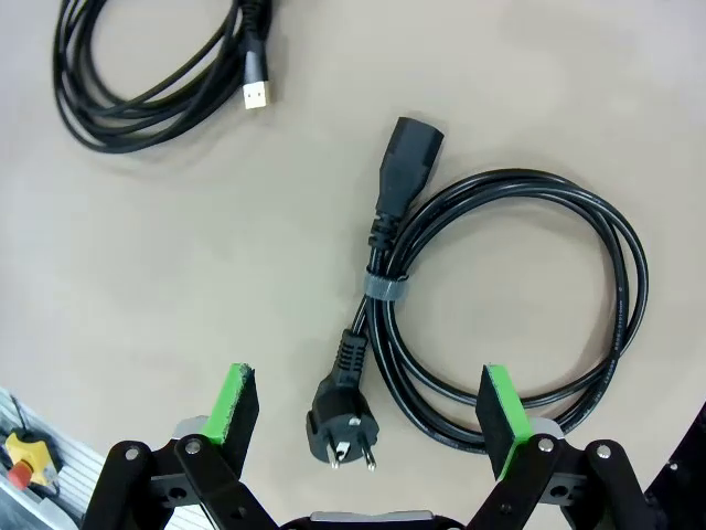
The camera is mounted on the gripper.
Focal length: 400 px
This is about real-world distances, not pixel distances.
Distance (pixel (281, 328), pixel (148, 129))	13.7 cm
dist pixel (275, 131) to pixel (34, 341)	25.9 cm
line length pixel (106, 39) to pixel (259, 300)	19.3 cm
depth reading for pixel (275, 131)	19.1 cm
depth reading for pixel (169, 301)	22.1 cm
